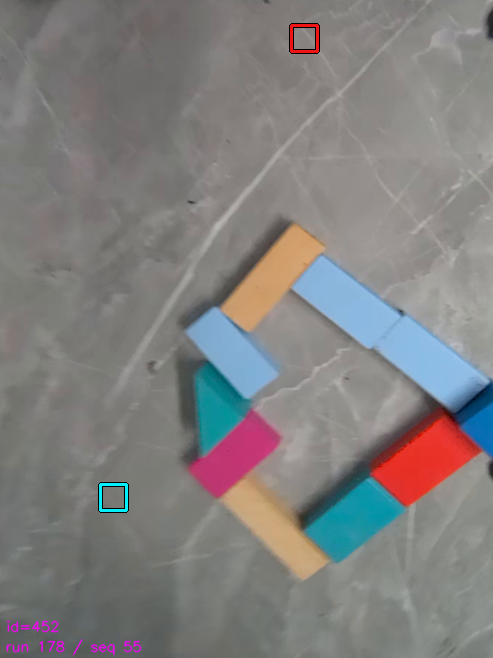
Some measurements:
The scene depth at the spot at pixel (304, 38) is 12 in.
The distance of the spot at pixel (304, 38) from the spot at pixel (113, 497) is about 14 in.
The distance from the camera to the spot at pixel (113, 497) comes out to 15 in.
